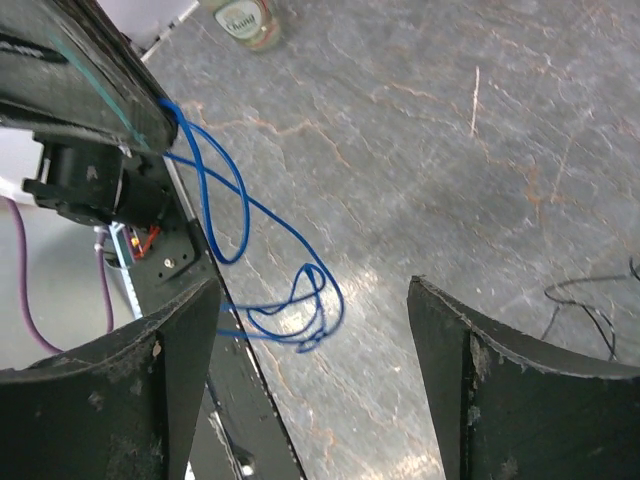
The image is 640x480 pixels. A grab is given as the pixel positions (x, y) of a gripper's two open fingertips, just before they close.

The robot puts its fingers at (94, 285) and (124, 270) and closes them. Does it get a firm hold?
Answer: Yes

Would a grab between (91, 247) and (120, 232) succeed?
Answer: No

